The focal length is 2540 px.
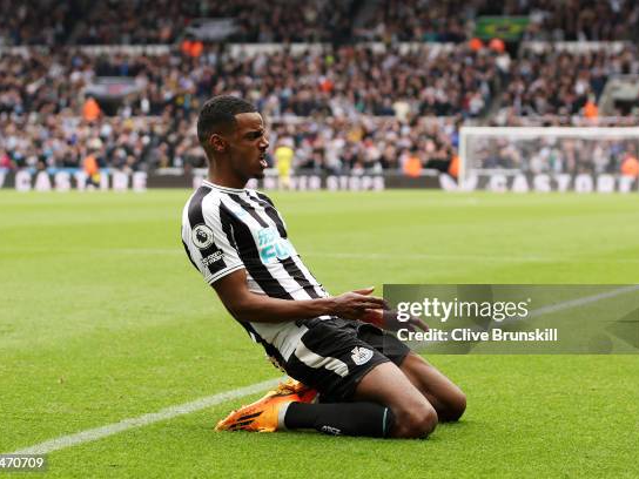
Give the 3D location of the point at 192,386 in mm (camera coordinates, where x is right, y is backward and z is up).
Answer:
(-705, -14047, -816)

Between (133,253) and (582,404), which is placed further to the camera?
(133,253)

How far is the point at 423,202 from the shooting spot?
65.5 metres

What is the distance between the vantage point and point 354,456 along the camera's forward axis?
10.5 meters

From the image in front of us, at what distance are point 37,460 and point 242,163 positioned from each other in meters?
2.10

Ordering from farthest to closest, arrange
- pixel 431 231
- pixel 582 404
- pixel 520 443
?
1. pixel 431 231
2. pixel 582 404
3. pixel 520 443

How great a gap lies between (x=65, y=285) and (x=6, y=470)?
15272 millimetres

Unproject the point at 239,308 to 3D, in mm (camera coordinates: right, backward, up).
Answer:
(-361, -11398, -309)

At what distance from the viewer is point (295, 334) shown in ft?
38.1

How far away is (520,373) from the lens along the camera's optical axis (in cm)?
1509

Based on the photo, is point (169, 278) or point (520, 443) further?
point (169, 278)

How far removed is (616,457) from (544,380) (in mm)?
4150

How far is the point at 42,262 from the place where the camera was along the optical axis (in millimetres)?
30217

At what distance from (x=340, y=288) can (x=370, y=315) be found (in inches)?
524

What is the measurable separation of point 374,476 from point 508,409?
317 centimetres

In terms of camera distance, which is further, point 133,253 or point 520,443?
point 133,253

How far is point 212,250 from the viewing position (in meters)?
11.4

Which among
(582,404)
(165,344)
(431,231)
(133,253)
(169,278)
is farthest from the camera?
(431,231)

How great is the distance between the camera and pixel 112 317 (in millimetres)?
20187

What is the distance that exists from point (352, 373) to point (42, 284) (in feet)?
46.2

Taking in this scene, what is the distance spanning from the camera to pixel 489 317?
11.7 metres

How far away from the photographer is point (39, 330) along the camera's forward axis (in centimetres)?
1866

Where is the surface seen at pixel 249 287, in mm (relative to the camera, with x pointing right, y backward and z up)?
(-323, -11719, -220)
